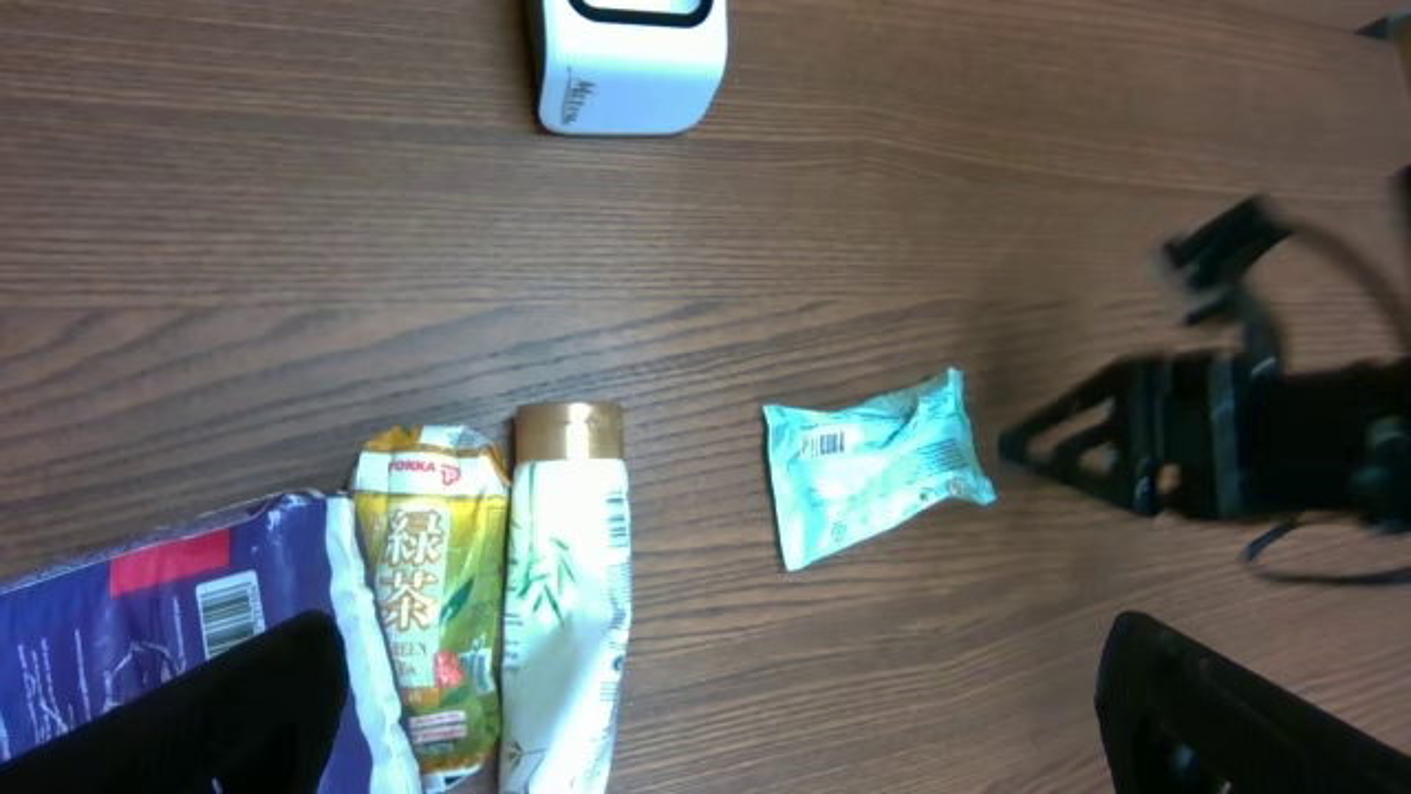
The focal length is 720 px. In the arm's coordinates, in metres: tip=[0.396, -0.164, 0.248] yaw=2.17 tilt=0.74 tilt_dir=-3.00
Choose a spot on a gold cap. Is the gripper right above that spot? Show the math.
Gold cap: at (565, 431)
Where the gripper would land: (501, 571)
Offset right in the image: about 0.020 m
Offset up in the image: about 0.059 m
Image right, in the arm's axes = (cos(yaw), sin(yaw)) = (cos(2.17), sin(2.17)) = (-0.564, 0.826)
Image up, in the arm's axes = (-sin(yaw), cos(yaw)) = (-0.826, -0.564)
Move = offset right * image right + offset up * image up = 0.020 * (-0.564, 0.826) + 0.059 * (-0.826, -0.564) = (-0.060, -0.017) m
New position = tip + move = (0.396, -0.164) + (-0.060, -0.017) = (0.336, -0.181) m
Length of the move = sqrt((-0.060)^2 + (-0.017)^2) = 0.062 m
Lined up (within 0.02 m)? 0.062 >= 0.02, so no
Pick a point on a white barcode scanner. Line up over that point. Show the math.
White barcode scanner: at (629, 54)
Where the gripper would land: (501, 571)
Offset right in the image: about 0.037 m
Offset up in the image: about 0.233 m
Image right, in the arm's axes = (cos(yaw), sin(yaw)) = (cos(2.17), sin(2.17)) = (-0.564, 0.826)
Image up, in the arm's axes = (-sin(yaw), cos(yaw)) = (-0.826, -0.564)
Move = offset right * image right + offset up * image up = 0.037 * (-0.564, 0.826) + 0.233 * (-0.826, -0.564) = (-0.213, -0.101) m
New position = tip + move = (0.396, -0.164) + (-0.213, -0.101) = (0.183, -0.265) m
Length of the move = sqrt((-0.213)^2 + (-0.101)^2) = 0.236 m
Lined up before the move (within 0.02 m)? 0.236 >= 0.02, so no
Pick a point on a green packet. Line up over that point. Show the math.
Green packet: at (874, 459)
Where the gripper would land: (501, 571)
Offset right in the image: about 0.199 m
Offset up in the image: about 0.059 m
Image right, in the arm's axes = (cos(yaw), sin(yaw)) = (cos(2.17), sin(2.17)) = (-0.564, 0.826)
Image up, in the arm's axes = (-sin(yaw), cos(yaw)) = (-0.826, -0.564)
Move = offset right * image right + offset up * image up = 0.199 * (-0.564, 0.826) + 0.059 * (-0.826, -0.564) = (-0.161, 0.131) m
New position = tip + move = (0.396, -0.164) + (-0.161, 0.131) = (0.235, -0.033) m
Length of the move = sqrt((-0.161)^2 + 0.131^2) = 0.208 m
Lined up before the move (within 0.02 m)? 0.208 >= 0.02, so no
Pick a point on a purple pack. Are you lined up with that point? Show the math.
Purple pack: at (124, 616)
Where the gripper would land: (501, 571)
Offset right in the image: about -0.116 m
Offset up in the image: about -0.010 m
Image right, in the arm's axes = (cos(yaw), sin(yaw)) = (cos(2.17), sin(2.17)) = (-0.564, 0.826)
Image up, in the arm's axes = (-sin(yaw), cos(yaw)) = (-0.826, -0.564)
Move = offset right * image right + offset up * image up = -0.116 * (-0.564, 0.826) + (-0.010) * (-0.826, -0.564) = (0.074, -0.090) m
New position = tip + move = (0.396, -0.164) + (0.074, -0.090) = (0.470, -0.254) m
Length of the move = sqrt(0.074^2 + (-0.090)^2) = 0.117 m
Lined up (within 0.02 m)? 0.117 >= 0.02, so no
